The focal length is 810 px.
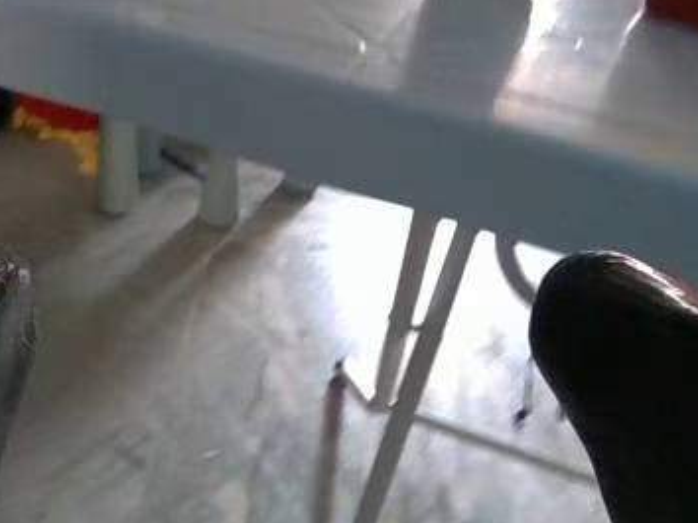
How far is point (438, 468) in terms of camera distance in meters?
1.163

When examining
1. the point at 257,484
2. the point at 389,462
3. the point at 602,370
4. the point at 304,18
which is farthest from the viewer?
the point at 257,484

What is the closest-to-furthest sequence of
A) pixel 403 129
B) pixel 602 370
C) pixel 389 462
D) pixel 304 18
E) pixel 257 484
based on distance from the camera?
pixel 602 370 → pixel 403 129 → pixel 304 18 → pixel 389 462 → pixel 257 484

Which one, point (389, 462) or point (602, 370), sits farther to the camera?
point (389, 462)

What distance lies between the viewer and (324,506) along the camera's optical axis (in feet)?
3.501

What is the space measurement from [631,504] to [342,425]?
113.1 centimetres

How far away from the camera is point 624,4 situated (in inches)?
18.77

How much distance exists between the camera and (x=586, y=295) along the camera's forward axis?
95 mm

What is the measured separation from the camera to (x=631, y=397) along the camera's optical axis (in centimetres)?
8.8

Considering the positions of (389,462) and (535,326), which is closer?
(535,326)

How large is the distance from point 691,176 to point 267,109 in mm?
148

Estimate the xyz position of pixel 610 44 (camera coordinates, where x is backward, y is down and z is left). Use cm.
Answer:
(-40.2, -10.4, -12.4)

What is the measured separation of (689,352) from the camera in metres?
0.079

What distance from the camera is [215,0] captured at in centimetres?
36.4

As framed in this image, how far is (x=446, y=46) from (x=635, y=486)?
0.295m

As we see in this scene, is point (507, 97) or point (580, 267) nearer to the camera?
point (580, 267)

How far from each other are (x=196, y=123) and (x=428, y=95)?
3.60 inches

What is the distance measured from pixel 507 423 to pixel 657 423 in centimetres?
123.1

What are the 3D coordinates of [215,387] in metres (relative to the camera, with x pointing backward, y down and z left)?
(-1.208, 0.190, 0.203)

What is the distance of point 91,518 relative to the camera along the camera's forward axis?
97.6 cm

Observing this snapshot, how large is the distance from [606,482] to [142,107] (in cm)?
26.7

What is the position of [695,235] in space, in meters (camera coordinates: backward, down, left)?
(-0.281, -0.009, -0.112)

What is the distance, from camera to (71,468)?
1.031m
